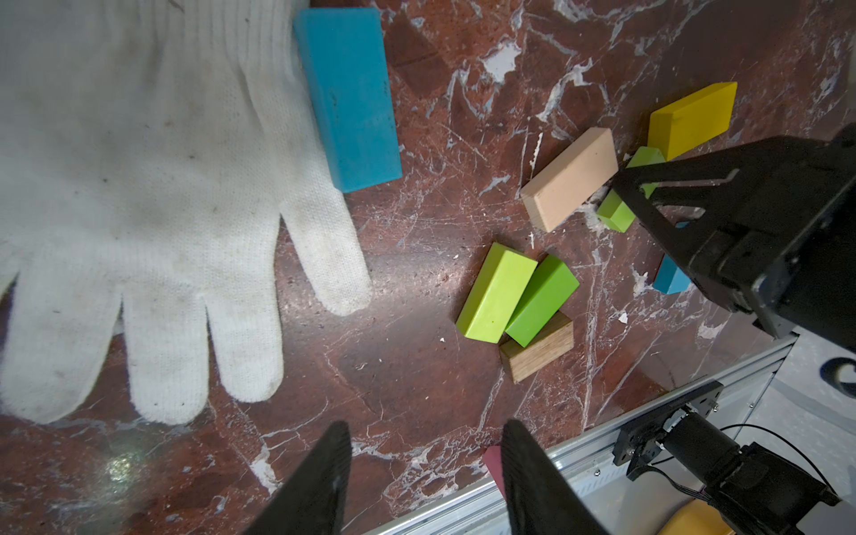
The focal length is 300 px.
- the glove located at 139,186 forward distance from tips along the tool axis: 5 centimetres
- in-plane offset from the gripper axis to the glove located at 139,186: left 11 centimetres; up 6 centimetres
